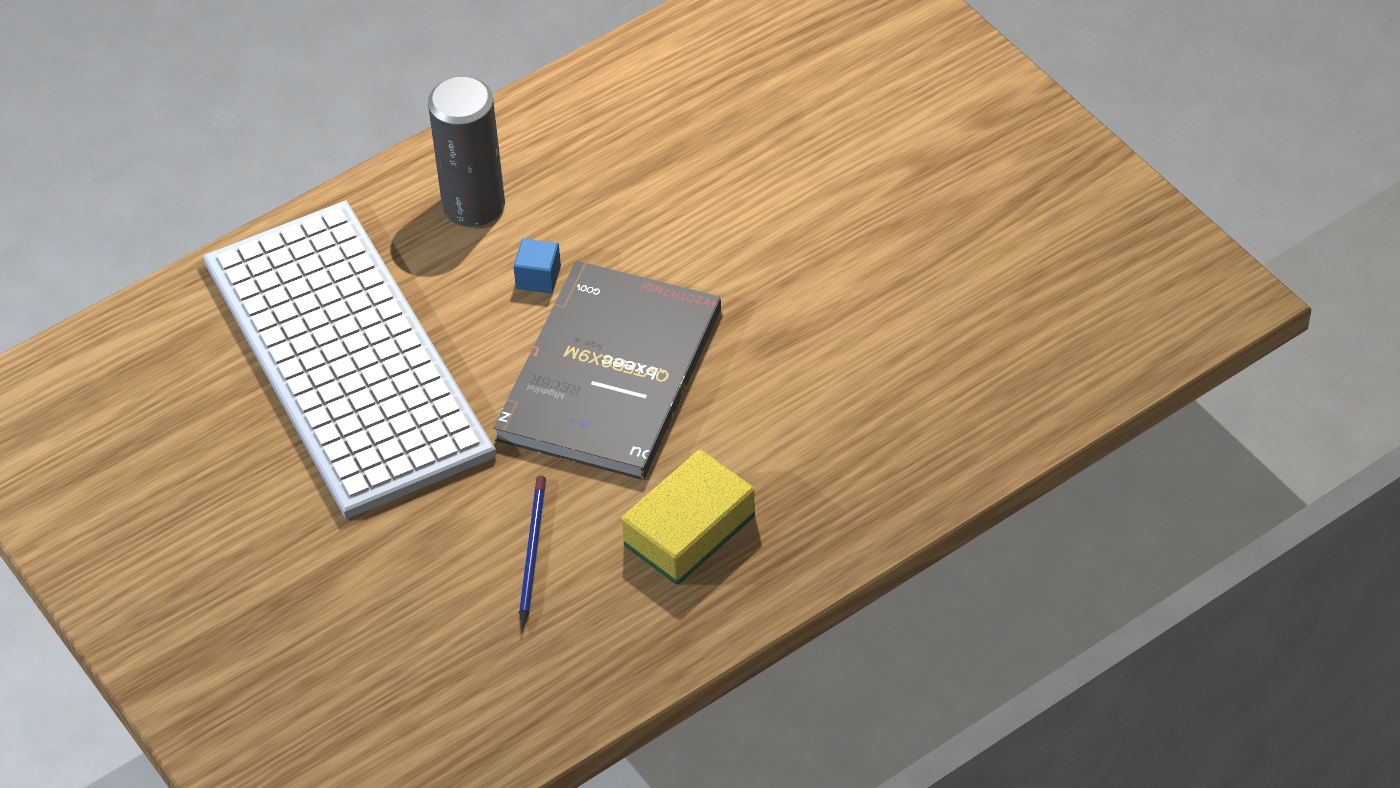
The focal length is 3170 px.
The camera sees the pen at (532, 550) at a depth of 245 cm.
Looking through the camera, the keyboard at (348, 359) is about 256 cm away.
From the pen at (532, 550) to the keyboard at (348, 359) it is 24 cm.
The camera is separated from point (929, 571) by 329 cm.
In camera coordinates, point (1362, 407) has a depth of 340 cm.
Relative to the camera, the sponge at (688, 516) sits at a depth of 243 cm.
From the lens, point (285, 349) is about 257 cm away.
